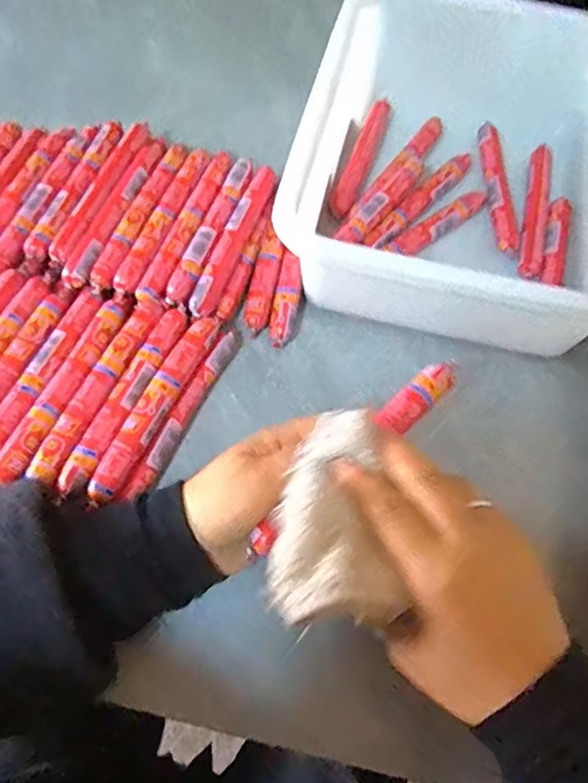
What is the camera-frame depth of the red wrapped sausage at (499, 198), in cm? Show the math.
Edge pixels: (483, 125), (511, 257)
True size across the view: about 12.0 cm
Apparent size = sqrt((511 - 483)^2 + (257 - 125)^2) = 135 px
Focal length: about 590 px
Depth = focal length * true size / apparent size = 590 * 12.0 / 135 = 52.4 cm
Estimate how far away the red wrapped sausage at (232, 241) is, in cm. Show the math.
Edge pixels: (269, 168), (196, 317)
True size across the view: about 13.4 cm
Apparent size = sqrt((269 - 196)^2 + (317 - 168)^2) = 166 px
Depth = focal length * true size / apparent size = 590 * 13.4 / 166 = 47.6 cm
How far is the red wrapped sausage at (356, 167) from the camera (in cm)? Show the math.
Edge pixels: (388, 103), (333, 217)
True size across the view: about 11.5 cm
Apparent size = sqrt((388 - 333)^2 + (217 - 103)^2) = 127 px
Depth = focal length * true size / apparent size = 590 * 11.5 / 127 = 53.4 cm
